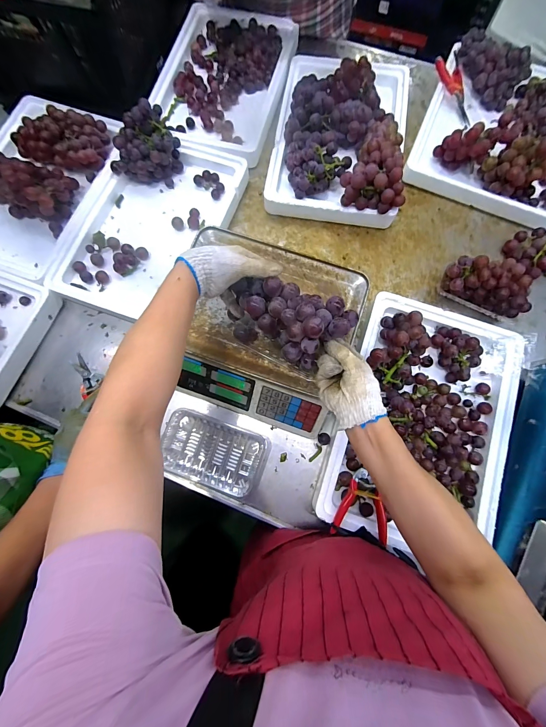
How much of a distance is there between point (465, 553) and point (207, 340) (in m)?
0.446

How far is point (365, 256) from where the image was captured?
662 mm

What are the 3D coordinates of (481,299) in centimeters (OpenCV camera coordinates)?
(44.2, -13.7, 60.3)

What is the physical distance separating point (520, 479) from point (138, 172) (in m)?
0.989

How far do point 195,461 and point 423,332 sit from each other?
48.4 centimetres

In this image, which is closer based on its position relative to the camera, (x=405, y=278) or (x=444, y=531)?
(x=444, y=531)

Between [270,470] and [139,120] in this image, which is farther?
[139,120]

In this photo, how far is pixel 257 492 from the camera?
1.777 ft

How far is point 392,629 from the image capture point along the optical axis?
22.0 cm

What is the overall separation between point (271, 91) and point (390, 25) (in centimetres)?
132.5

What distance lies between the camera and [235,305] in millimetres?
439

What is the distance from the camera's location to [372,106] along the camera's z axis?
665mm

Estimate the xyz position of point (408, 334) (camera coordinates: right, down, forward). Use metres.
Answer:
(0.240, -0.052, 0.504)

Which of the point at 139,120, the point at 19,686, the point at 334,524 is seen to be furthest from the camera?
the point at 139,120

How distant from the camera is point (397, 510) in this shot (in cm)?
34.6

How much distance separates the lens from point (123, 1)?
640 millimetres

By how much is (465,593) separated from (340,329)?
312 mm

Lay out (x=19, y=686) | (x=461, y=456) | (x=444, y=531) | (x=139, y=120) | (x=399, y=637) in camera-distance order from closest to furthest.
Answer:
(x=19, y=686), (x=399, y=637), (x=444, y=531), (x=461, y=456), (x=139, y=120)

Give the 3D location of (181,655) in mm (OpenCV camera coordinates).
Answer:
(-60, 193, 188)

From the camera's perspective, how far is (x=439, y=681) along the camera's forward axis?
196 mm

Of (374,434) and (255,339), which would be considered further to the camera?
(255,339)

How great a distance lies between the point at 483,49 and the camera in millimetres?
705

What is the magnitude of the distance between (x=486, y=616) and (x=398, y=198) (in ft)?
2.221
